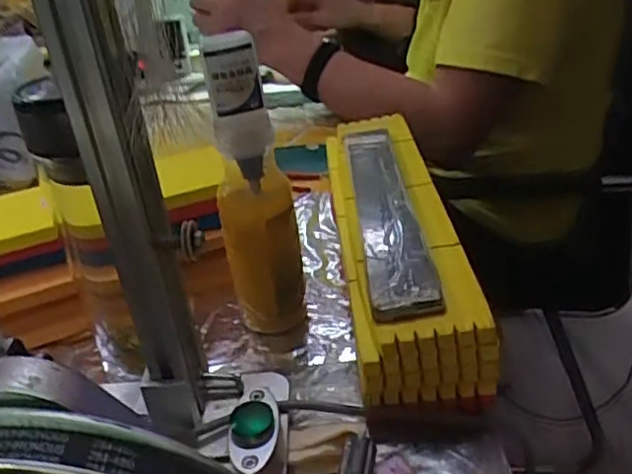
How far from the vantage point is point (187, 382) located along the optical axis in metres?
0.35

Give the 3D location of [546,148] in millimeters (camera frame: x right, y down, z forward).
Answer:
(335, -128, 906)

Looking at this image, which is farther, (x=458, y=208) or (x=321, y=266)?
(x=458, y=208)

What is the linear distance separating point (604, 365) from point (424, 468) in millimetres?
1546

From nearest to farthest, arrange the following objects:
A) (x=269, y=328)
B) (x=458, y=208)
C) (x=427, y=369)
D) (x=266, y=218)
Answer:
(x=427, y=369) < (x=266, y=218) < (x=269, y=328) < (x=458, y=208)

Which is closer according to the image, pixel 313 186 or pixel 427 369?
pixel 427 369

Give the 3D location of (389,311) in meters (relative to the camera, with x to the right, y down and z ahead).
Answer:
(0.044, 0.045, 0.374)

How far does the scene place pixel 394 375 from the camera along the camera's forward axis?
370 millimetres

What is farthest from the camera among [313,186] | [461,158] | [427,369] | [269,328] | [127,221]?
[461,158]

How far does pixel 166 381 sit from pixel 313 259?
0.24m

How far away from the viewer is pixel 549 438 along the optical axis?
1.25m

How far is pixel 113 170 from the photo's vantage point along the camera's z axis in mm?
286

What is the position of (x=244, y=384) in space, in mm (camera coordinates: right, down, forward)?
(-45, 93, 397)

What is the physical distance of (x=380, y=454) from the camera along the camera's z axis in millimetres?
369

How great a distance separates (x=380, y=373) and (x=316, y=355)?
0.308 feet

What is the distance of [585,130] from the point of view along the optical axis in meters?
0.89

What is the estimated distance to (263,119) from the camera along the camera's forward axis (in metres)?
0.41

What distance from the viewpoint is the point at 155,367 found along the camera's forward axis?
13.57 inches

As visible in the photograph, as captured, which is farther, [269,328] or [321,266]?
[321,266]

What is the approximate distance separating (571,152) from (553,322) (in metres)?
0.33

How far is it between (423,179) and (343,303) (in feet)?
0.41

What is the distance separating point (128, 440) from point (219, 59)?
29.3 cm

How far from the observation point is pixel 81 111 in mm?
268
